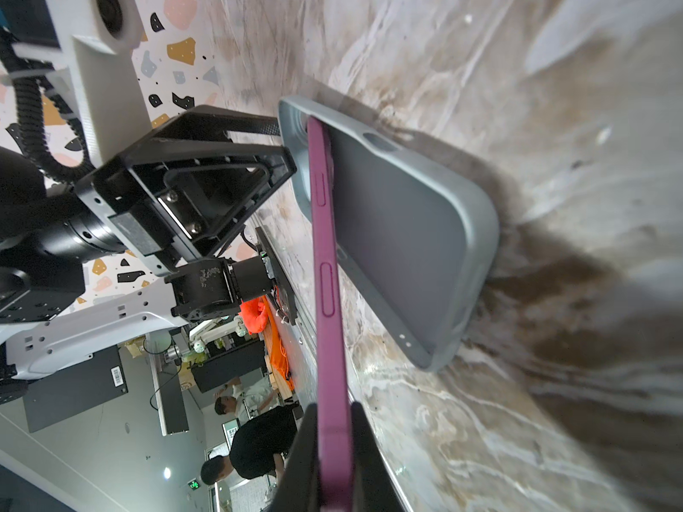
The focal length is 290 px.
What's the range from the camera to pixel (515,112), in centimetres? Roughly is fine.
The camera is 6 centimetres from pixel (515,112).
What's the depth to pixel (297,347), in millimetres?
502 millimetres or so.
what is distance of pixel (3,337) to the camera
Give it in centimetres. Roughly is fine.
The depth is 25 centimetres.
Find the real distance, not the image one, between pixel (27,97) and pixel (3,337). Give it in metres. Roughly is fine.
The distance is about 0.22 metres.
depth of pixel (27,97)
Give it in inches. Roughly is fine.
Roughly 6 inches from the viewpoint.
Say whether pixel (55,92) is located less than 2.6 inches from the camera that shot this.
no
